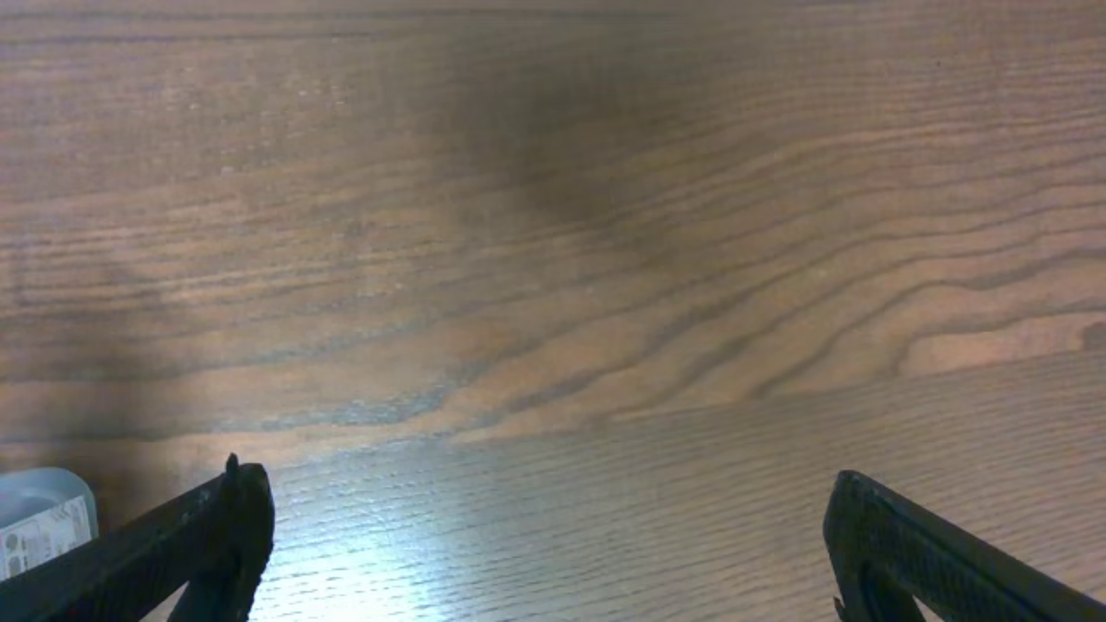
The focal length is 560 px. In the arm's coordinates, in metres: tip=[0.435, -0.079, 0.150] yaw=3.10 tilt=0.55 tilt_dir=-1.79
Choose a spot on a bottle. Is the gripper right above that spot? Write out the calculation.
Bottle: at (47, 503)
Spot straight below the gripper: (510, 426)
Offset right in the picture ≈ -0.188 m
Offset up in the picture ≈ -0.031 m
Picture right, in the arm's axes = (cos(yaw), sin(yaw)) = (cos(3.10), sin(3.10)) = (-0.999, 0.042)
Picture up, in the arm's axes = (-sin(yaw), cos(yaw)) = (-0.042, -0.999)
Move = offset right × picture right + offset up × picture up = -0.188 × (-0.999, 0.042) + (-0.031) × (-0.042, -0.999) = (0.189, 0.023) m
Goal = tip + move = (0.435, -0.079) + (0.189, 0.023) = (0.624, -0.056) m
Length of the move = √(0.189² + 0.023²) = 0.190 m
Lined up (within 0.02 m)? 0.190 ≥ 0.02, so no
